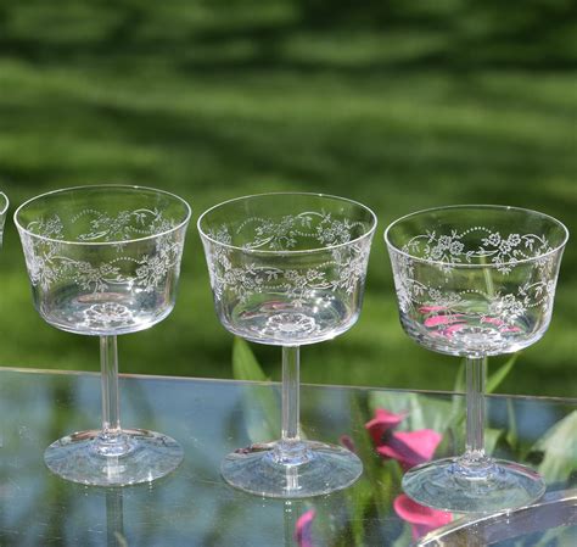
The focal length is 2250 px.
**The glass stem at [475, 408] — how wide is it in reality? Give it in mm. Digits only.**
9

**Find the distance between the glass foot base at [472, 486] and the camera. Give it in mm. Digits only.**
1125

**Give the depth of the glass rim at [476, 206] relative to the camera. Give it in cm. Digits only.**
113.9

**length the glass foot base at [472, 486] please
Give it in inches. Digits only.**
2.8

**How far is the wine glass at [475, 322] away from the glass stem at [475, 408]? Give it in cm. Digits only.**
5.0

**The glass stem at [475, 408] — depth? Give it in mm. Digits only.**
1130

